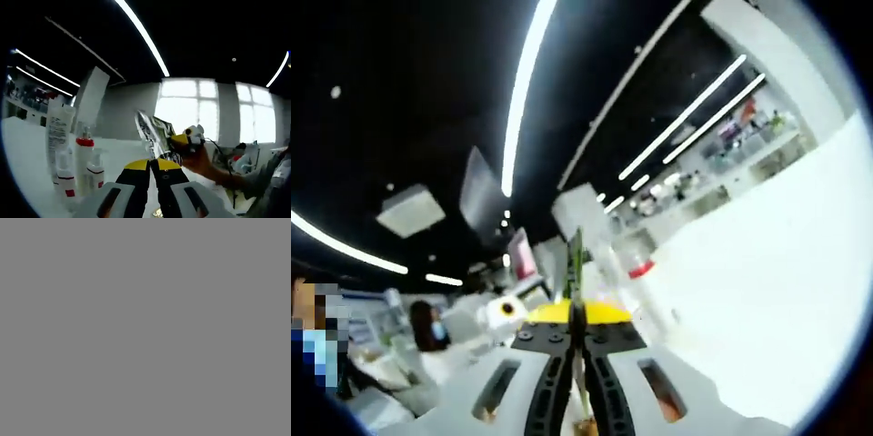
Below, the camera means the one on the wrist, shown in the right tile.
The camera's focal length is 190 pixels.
Prompt: Work out how far the red-capped bottle located at 641,270 is from the camera's viewpoint. I need it in m.
Response: 0.27 meters.

Prompt: Please verify whether the lens is less than 0.89 meters from the spot at 476,137. Return a boolean.
Response: False

Prompt: What's the 3D distance the spot at 585,90 to the spot at 613,313? I need it in m.
Response: 3.09 meters.

Prompt: What's the camera's distance to the spot at 613,313? I need it in m.
Response: 0.09 meters.

